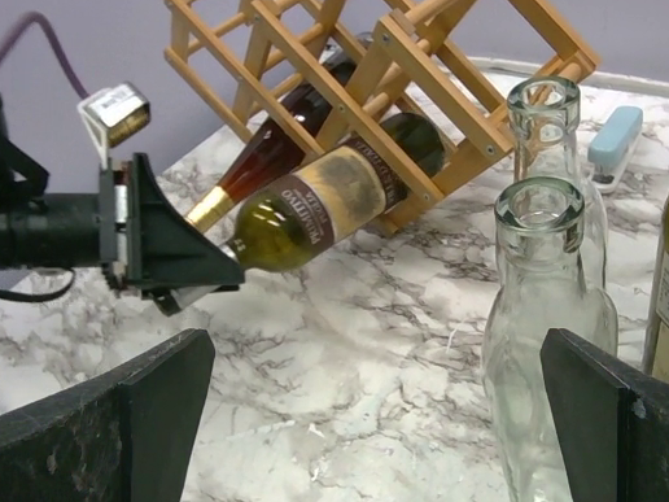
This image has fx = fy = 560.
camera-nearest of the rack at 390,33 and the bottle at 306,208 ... The rack.
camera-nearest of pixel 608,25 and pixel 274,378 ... Pixel 274,378.
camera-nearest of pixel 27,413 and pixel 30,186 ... Pixel 27,413.
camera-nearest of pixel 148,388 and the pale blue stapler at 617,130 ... Pixel 148,388.
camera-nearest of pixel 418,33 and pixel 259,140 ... Pixel 418,33.
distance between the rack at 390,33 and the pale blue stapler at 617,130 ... 27.8cm.
